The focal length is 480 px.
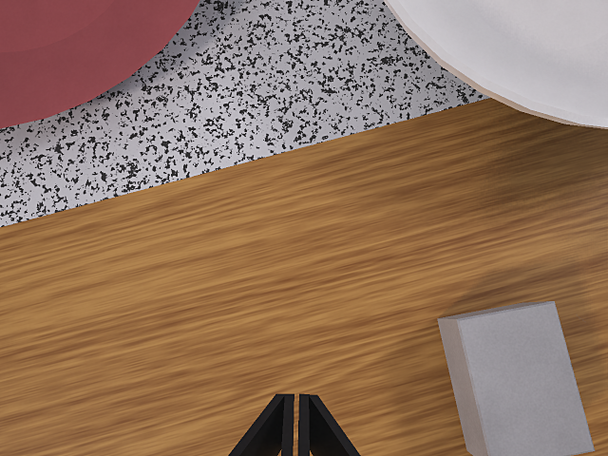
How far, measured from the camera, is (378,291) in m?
0.188

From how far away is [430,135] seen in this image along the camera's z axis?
0.200 meters

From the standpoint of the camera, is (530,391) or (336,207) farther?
(336,207)

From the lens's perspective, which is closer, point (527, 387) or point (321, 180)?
point (527, 387)

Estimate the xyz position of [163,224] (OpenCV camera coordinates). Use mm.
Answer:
(-56, -1, 193)

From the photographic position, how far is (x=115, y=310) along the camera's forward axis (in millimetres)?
187

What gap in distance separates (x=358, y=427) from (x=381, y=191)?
0.091 meters

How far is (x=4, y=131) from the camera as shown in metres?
0.200

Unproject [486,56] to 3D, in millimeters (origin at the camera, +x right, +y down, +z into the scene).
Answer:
(75, -71, 198)

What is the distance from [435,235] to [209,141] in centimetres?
10.0

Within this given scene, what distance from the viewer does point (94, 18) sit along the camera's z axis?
0.204 meters

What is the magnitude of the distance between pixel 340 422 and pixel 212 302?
66mm

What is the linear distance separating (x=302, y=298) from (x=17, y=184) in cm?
12.5

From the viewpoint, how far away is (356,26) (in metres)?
0.208

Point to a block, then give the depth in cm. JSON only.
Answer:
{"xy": [515, 382], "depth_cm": 15.8}

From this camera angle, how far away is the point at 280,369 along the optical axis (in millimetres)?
183

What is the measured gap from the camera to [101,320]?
7.34 inches
